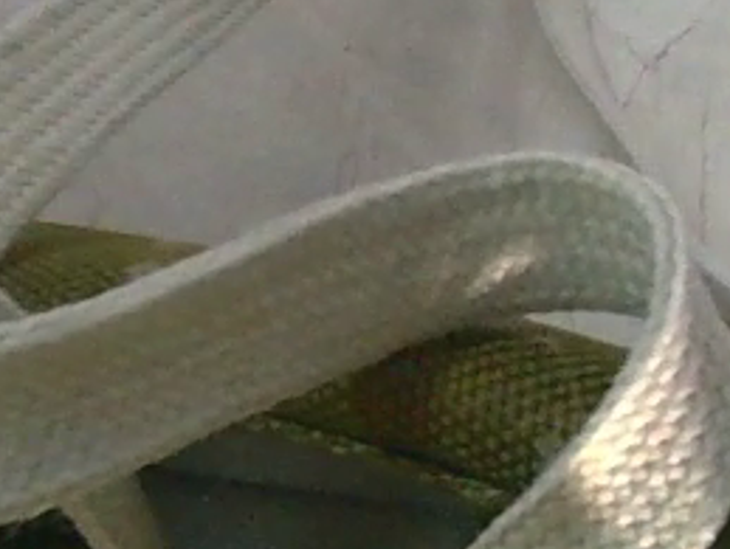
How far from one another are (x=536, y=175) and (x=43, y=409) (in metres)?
0.036

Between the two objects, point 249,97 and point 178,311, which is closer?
point 178,311

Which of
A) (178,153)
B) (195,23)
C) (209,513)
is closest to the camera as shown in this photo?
(195,23)

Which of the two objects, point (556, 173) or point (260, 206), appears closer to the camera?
point (556, 173)

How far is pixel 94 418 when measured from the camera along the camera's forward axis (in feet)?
0.232

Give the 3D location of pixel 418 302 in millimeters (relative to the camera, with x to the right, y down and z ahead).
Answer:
(4, 2, 79)

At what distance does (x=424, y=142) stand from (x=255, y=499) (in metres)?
0.046

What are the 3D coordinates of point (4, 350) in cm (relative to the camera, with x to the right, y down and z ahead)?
(-2.2, 0.5, 6.7)

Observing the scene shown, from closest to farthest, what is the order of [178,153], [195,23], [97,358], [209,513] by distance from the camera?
[97,358] < [195,23] < [209,513] < [178,153]

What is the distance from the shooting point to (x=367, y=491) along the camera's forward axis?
0.120 metres

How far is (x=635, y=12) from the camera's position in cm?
12.7

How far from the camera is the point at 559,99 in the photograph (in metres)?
0.128

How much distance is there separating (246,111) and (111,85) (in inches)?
2.14

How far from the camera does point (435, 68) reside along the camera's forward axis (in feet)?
0.441

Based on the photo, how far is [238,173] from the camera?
0.462ft

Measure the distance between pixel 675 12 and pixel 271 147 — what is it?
0.050m

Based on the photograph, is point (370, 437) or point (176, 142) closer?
point (370, 437)

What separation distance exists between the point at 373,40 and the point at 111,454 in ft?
0.260

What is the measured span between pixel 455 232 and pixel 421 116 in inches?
2.28

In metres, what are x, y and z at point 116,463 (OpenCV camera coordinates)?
(-0.016, 0.012, 0.072)

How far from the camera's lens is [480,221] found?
78 millimetres

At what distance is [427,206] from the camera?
0.253 ft

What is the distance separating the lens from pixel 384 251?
0.077 metres
